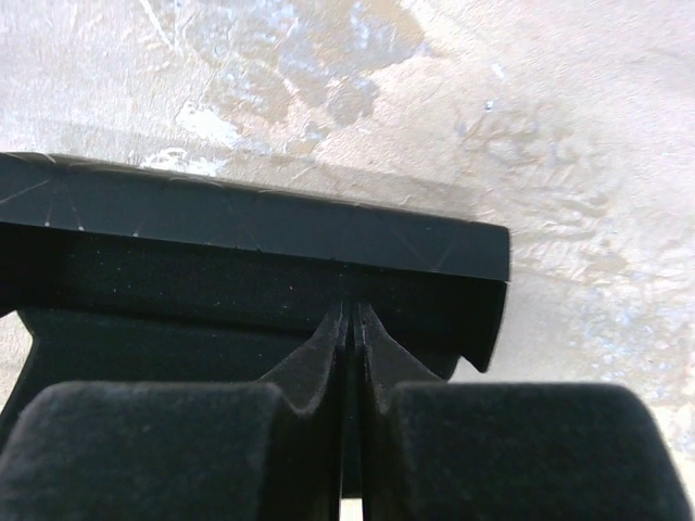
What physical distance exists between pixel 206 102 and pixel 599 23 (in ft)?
0.494

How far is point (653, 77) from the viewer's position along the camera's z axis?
0.169 metres

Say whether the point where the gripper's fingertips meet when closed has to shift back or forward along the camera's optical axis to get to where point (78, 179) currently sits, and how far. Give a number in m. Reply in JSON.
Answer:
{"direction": "back", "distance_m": 0.029}

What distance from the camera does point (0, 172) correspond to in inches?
4.62

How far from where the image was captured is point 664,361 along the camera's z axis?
0.654 feet

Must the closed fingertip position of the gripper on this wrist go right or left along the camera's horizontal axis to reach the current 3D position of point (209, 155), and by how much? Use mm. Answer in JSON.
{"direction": "left", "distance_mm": 51}

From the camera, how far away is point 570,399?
33mm

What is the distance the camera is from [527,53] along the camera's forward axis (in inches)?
6.30

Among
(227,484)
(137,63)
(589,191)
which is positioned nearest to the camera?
(227,484)

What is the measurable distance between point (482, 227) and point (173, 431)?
129mm

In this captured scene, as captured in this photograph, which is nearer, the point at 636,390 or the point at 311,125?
the point at 311,125

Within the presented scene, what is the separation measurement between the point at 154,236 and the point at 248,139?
0.051 m

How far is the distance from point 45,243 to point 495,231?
0.151 m

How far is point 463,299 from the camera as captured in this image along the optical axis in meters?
0.162

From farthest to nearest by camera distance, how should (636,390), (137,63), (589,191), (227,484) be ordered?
(636,390) > (589,191) > (137,63) > (227,484)

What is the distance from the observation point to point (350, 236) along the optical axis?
13.4 cm

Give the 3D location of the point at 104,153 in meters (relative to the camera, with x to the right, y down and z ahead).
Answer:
(-0.086, -0.039, 0.146)

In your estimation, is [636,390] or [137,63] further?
[636,390]

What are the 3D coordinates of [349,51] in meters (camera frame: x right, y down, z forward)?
(-0.002, -0.076, 0.151)

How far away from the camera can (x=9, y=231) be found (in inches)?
4.94

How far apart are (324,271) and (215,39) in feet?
0.291

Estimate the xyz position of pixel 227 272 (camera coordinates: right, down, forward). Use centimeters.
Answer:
(-4.6, 0.2, 15.6)

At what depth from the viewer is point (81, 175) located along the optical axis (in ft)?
0.396

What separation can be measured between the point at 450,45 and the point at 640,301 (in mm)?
139

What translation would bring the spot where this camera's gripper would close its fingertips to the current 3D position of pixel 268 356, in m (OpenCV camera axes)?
(-0.031, 0.018, 0.009)

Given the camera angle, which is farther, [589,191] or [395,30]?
[589,191]

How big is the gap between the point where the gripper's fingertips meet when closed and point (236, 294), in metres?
0.044
